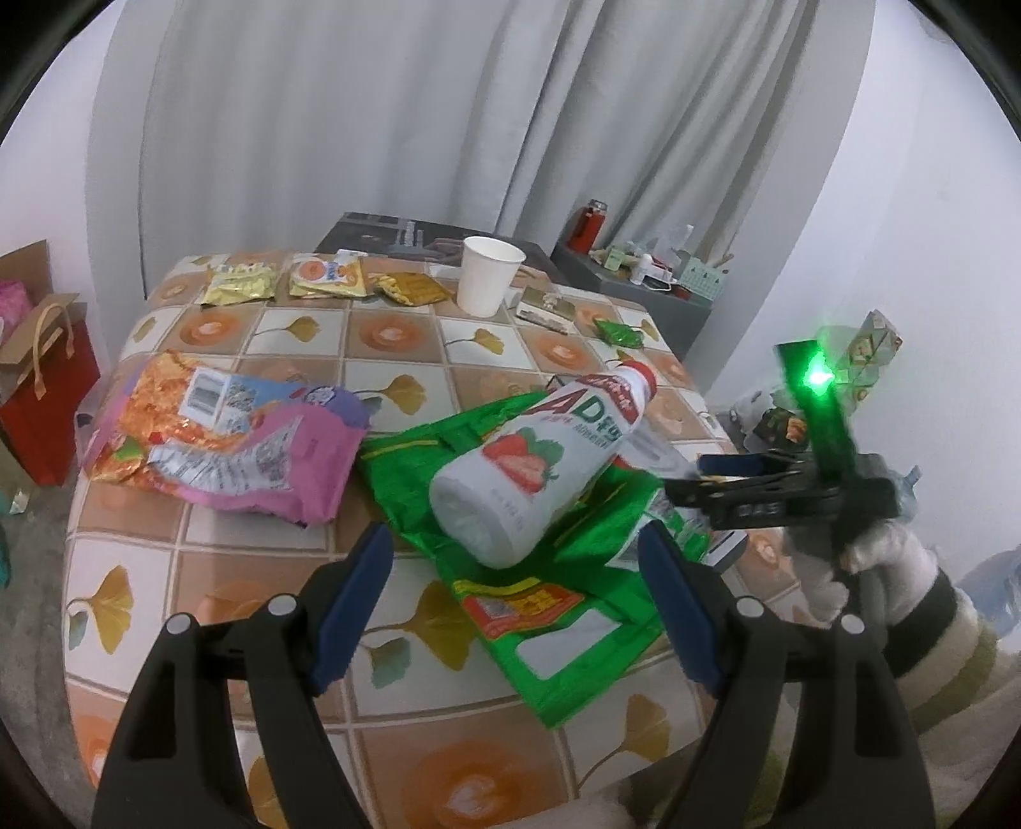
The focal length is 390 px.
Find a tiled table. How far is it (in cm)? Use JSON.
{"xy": [396, 332], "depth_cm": 38.5}
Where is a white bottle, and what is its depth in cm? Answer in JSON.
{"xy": [529, 472], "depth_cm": 19.7}
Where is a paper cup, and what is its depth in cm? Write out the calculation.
Pixel: (489, 279)
Opposite edges: (459, 274), (512, 281)
Size in the image = √((512 − 459)² + (281 − 274)²) = 53 px
True size ≈ 6.2 cm
Distance from the camera = focal length × true size / size in the image = 390 × 6.2 / 53 = 45.6 cm
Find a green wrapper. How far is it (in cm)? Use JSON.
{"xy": [573, 573], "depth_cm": 20.7}
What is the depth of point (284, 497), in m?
0.19
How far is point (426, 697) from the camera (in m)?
0.16
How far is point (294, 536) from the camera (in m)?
0.20
